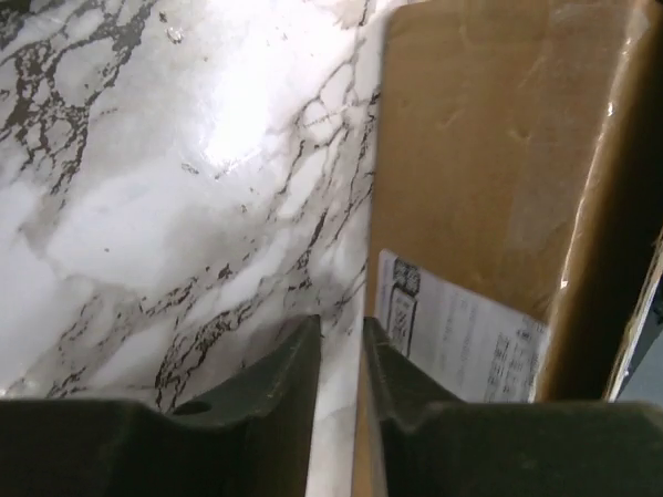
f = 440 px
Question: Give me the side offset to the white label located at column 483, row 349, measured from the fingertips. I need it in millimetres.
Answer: Probably 43 mm to the right.

